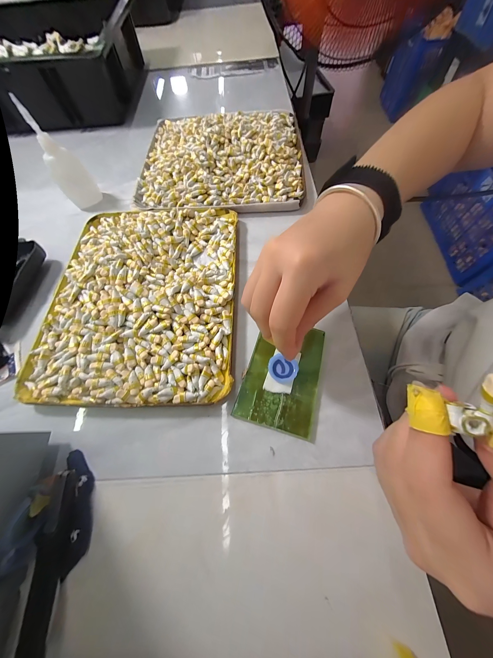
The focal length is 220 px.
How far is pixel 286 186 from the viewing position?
0.988 ft

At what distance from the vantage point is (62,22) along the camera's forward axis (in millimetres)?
451

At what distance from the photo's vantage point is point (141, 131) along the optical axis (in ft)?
1.29

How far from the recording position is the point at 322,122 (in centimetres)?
129.3

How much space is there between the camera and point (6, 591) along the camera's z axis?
0.14m

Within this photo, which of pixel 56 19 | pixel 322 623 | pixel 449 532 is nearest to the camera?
pixel 449 532

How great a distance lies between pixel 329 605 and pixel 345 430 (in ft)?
0.35

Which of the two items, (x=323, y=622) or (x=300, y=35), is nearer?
(x=323, y=622)

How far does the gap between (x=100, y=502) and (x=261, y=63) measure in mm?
784

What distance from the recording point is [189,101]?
511 millimetres

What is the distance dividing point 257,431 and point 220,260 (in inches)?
7.39

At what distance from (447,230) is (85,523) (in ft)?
5.02

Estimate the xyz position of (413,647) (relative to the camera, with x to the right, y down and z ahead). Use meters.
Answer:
(0.103, 0.196, 0.134)

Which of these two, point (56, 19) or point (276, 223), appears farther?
point (56, 19)

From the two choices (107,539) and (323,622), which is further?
(107,539)

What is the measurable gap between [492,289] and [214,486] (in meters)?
1.29

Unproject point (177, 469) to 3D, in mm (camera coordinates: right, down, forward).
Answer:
(-58, 117, 182)

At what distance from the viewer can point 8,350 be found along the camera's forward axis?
0.760 ft

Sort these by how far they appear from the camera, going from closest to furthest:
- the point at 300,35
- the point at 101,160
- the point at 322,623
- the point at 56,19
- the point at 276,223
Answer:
the point at 322,623 < the point at 276,223 < the point at 101,160 < the point at 56,19 < the point at 300,35

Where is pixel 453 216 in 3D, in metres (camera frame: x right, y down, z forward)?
(0.968, -0.526, 1.019)

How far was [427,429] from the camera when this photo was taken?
97 millimetres

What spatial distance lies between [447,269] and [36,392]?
1492 mm

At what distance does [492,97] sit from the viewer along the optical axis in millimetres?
192
